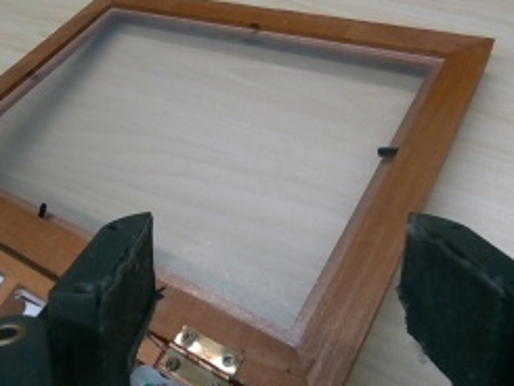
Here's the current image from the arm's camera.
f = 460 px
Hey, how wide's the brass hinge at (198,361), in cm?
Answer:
1.5 cm.
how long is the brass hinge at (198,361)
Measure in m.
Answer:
0.024 m.
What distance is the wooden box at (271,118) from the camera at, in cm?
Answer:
25.0 cm.
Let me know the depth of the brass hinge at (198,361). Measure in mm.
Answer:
144 mm.
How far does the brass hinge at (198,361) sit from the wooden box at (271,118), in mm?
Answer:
148 mm.
